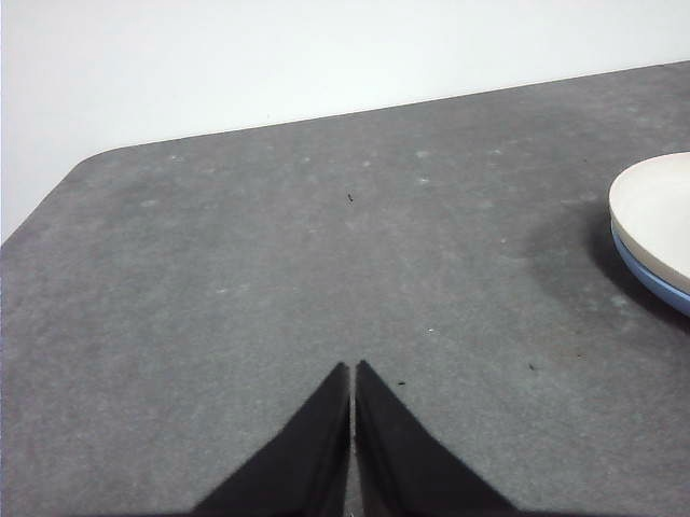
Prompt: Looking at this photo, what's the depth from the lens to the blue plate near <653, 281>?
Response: 28.4 centimetres.

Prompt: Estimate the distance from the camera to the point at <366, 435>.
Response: 9.6 centimetres.

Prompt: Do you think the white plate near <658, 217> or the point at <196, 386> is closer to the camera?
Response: The point at <196, 386>.

